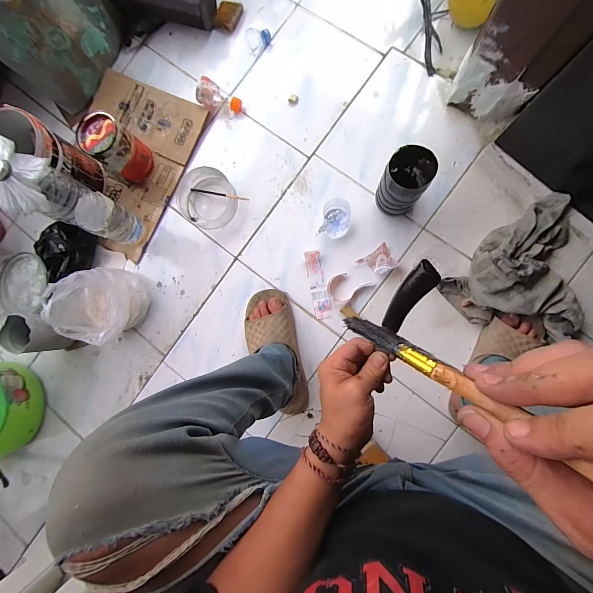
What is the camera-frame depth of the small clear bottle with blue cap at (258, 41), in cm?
74.2
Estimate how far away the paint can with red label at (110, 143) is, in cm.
71.4
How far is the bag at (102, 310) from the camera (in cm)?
67.0
